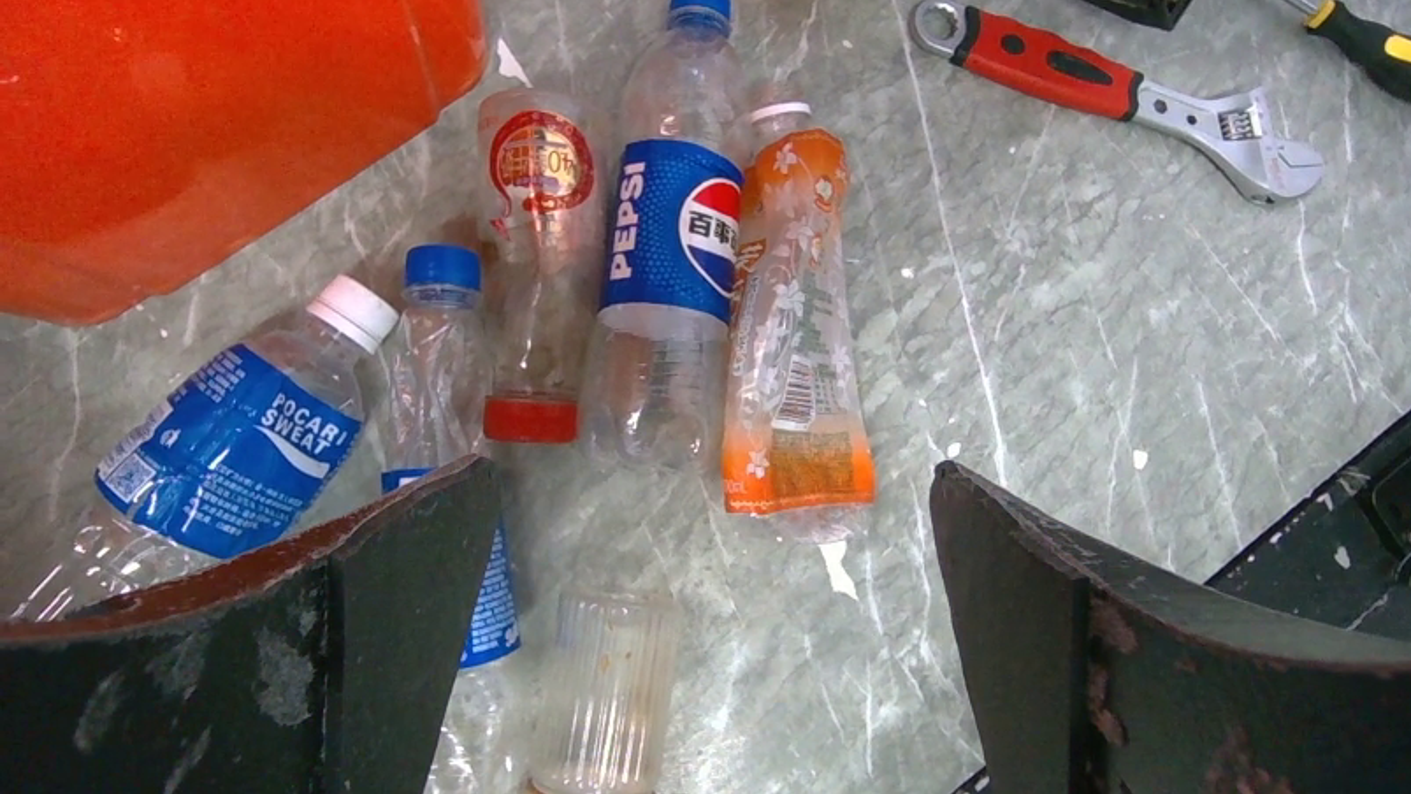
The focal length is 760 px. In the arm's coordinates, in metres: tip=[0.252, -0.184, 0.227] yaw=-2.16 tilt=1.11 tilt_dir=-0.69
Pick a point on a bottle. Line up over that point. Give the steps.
Bottle: at (654, 378)
Going straight down, the gripper lands at: (646, 514)
Gap right in the image ≈ -0.002 m
Gap up in the image ≈ 0.053 m
Image right, in the arm's axes = (cos(yaw), sin(yaw)) = (cos(-2.16), sin(-2.16)) = (-0.556, -0.831)
Image up, in the arm's axes = (-sin(yaw), cos(yaw)) = (0.831, -0.556)
Move = gap right × image right + gap up × image up = -0.002 × (-0.556, -0.831) + 0.053 × (0.831, -0.556) = (0.045, -0.028) m
Target = tip + move = (0.252, -0.184) + (0.045, -0.028) = (0.297, -0.212) m
Length of the move = √(0.045² + (-0.028)²) = 0.053 m
Lined up to begin with (within 0.02 m)? 0.053 ≥ 0.02, so no
